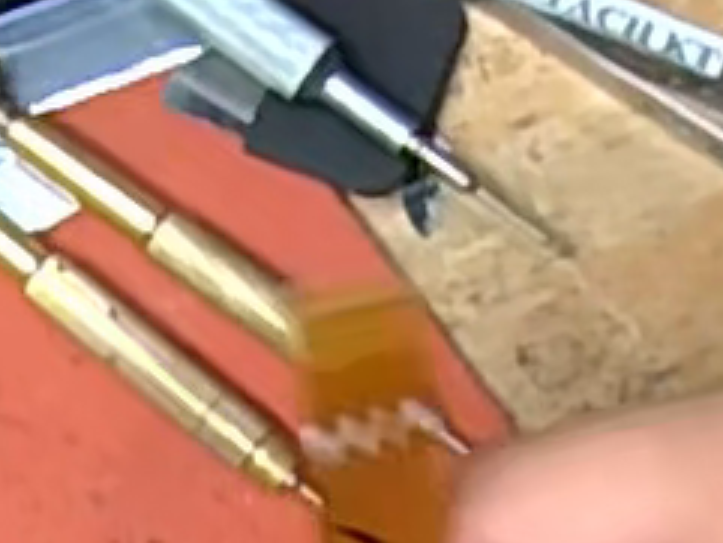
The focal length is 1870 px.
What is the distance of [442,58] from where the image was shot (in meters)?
0.31

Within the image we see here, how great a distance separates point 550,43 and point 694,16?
25 mm

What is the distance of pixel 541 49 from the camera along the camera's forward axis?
1.015ft

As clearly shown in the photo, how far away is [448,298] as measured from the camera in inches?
11.79

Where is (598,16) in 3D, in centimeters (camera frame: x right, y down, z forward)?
(3.9, -4.2, 31.0)

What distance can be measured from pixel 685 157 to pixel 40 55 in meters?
0.11

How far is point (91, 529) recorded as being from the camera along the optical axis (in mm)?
283

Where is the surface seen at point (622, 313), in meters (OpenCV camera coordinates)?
(0.041, 0.006, 0.299)

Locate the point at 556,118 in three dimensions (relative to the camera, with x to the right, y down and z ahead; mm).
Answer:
(32, -25, 307)

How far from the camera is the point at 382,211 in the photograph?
30.1cm

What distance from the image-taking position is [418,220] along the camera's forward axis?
0.30 meters

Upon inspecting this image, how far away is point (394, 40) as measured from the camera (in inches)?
12.16

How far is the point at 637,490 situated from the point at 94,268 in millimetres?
111

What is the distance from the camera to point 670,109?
306 mm

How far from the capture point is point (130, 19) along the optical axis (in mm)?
310

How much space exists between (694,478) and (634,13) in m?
0.12
